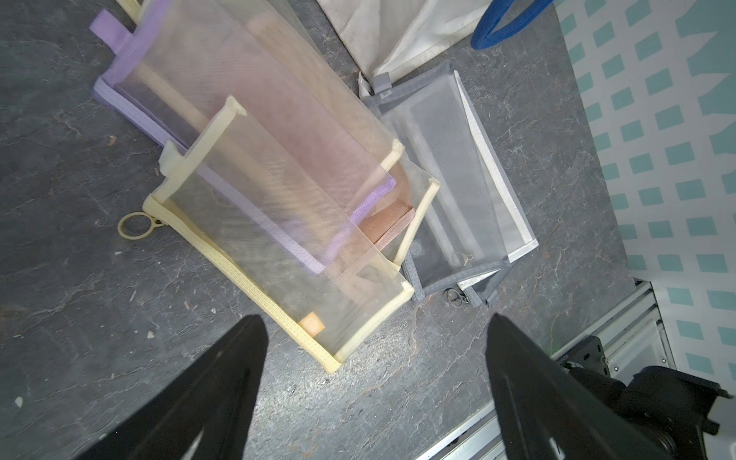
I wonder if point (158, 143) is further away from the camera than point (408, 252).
No.
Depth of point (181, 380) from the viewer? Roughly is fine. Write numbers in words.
Six centimetres.
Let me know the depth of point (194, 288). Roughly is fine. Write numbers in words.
Twenty-three centimetres.
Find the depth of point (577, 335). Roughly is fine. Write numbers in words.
Forty-one centimetres.
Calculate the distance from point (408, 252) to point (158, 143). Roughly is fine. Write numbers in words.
Twenty-six centimetres.
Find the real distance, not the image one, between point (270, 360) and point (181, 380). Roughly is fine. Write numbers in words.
Twenty-one centimetres.
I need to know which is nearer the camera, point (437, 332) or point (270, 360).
Point (270, 360).
